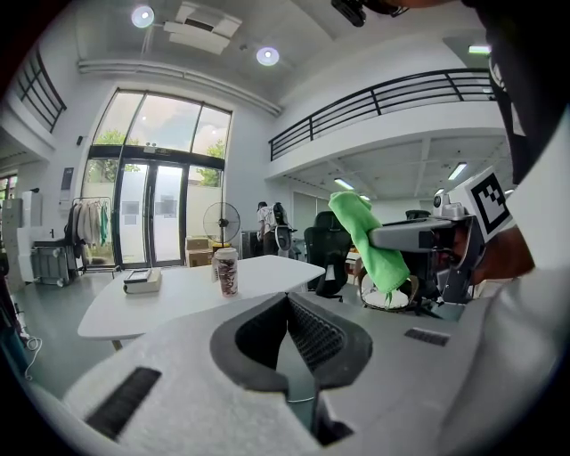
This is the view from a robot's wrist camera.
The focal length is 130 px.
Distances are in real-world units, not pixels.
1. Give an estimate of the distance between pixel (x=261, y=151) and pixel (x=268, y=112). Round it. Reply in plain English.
About 1.7 meters, straight-line.
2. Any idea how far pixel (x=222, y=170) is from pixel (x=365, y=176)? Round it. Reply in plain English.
Around 4.4 meters.
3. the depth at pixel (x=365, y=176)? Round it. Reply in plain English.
Roughly 3.8 meters.
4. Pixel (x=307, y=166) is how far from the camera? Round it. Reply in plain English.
Maybe 3.1 meters.
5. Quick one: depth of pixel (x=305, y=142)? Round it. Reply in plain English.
Estimated at 3.1 meters.
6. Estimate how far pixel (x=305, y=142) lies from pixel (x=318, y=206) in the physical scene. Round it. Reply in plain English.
Around 3.2 meters.
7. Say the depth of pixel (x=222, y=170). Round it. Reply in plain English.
Around 3.3 meters.
